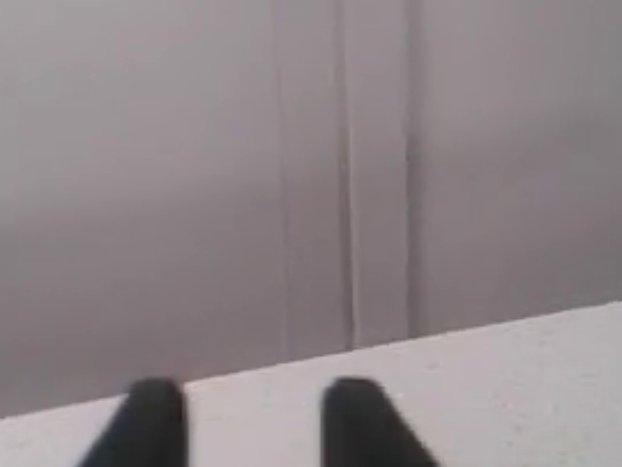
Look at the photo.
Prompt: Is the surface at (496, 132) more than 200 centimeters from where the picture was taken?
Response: no

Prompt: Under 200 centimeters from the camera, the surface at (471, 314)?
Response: yes

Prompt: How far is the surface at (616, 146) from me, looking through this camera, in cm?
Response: The camera is 109.9 centimeters from the surface at (616, 146).

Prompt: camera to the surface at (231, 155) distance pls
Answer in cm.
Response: Somewhere near 99.9 centimeters.

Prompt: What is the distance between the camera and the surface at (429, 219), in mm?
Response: Its depth is about 1087 millimeters.

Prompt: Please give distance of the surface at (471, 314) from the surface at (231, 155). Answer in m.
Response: roughly 0.313 meters

